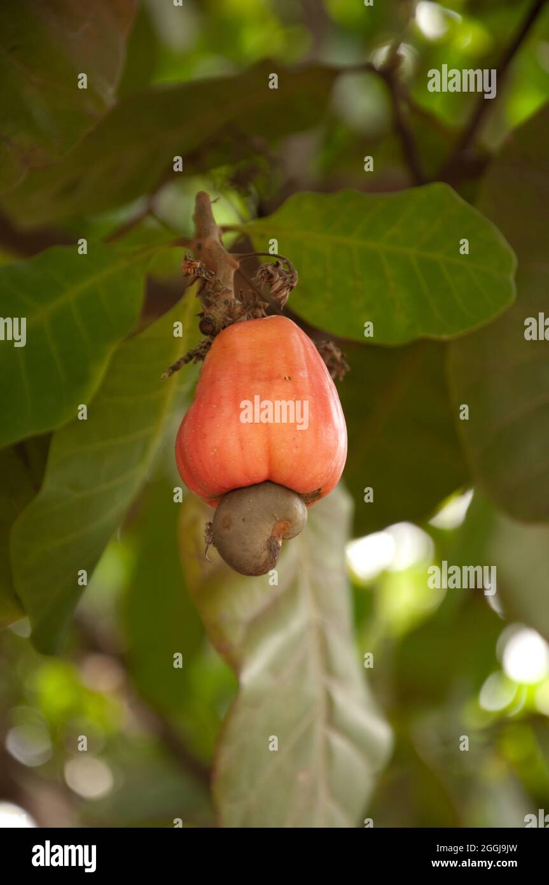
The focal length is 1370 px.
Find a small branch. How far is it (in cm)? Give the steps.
Position in the image: (398, 111)
Endpoints: (389, 52), (422, 183)
Size in pixels = sqrt((422 - 389)**2 + (183 - 52)**2) = 135 px
Physical size ~ 7.0 cm
Distance = focal length * physical size / size in pixels = 1370 * 7.0 / 135 = 71.0 cm
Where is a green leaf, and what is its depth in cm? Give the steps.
Position in the image: (94, 478)
Endpoints: (33, 640), (189, 297)
Size in pixels = sqrt((189 - 33)**2 + (640 - 297)**2) = 377 px
Physical size ~ 15.3 cm
Distance = focal length * physical size / size in pixels = 1370 * 15.3 / 377 = 55.6 cm
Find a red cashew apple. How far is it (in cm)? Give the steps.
Position in the image: (261, 438)
Endpoints: (250, 573), (273, 316)
Size in pixels = sqrt((273 - 250)**2 + (573 - 316)**2) = 258 px
Physical size ~ 8.2 cm
Distance = focal length * physical size / size in pixels = 1370 * 8.2 / 258 = 43.5 cm
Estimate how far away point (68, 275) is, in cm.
53.7
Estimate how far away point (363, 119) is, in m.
0.855
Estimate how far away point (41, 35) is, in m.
0.555
